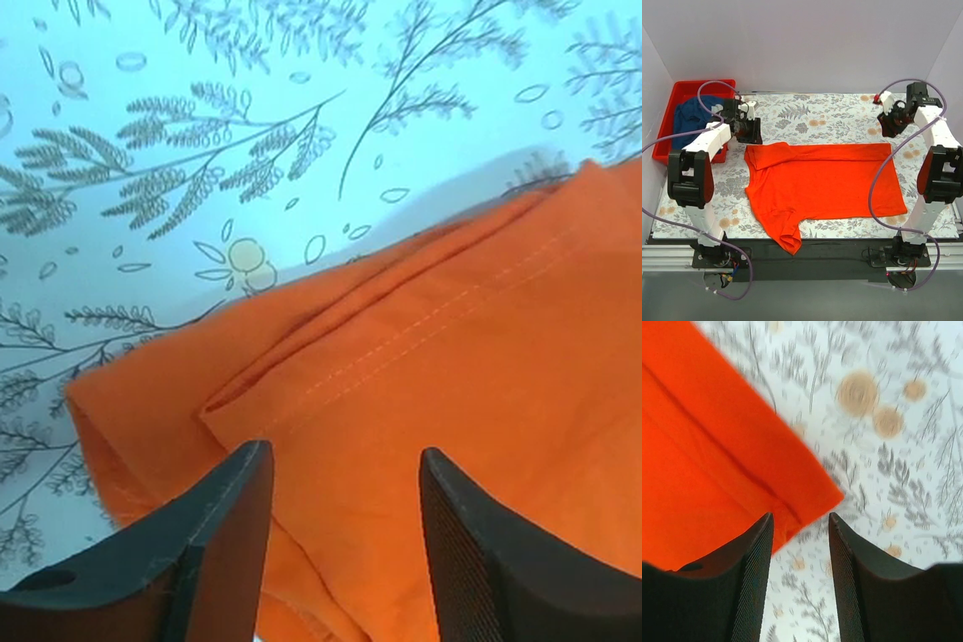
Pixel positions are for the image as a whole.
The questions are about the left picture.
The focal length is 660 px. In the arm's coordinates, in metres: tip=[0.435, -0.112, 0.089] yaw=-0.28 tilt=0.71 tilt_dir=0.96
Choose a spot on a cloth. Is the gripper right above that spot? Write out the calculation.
Cloth: at (578, 340)
Where the gripper would land: (298, 406)
Offset right in the image ≈ 0.092 m
Offset up in the image ≈ 0.016 m
Image right, in the arm's axes = (cos(yaw), sin(yaw)) = (cos(-0.28), sin(-0.28)) = (0.961, -0.276)
Image up, in the arm's axes = (-sin(yaw), cos(yaw)) = (0.276, 0.961)
Move = offset right × image right + offset up × image up = 0.092 × (0.961, -0.276) + 0.016 × (0.276, 0.961) = (0.093, -0.010) m
New position = tip + move = (0.435, -0.112) + (0.093, -0.010) = (0.528, -0.122) m
Distance to move = √(0.093² + (-0.010)²) = 0.094 m
Lined up (within 0.02 m)? 0.094 ≥ 0.02, so no
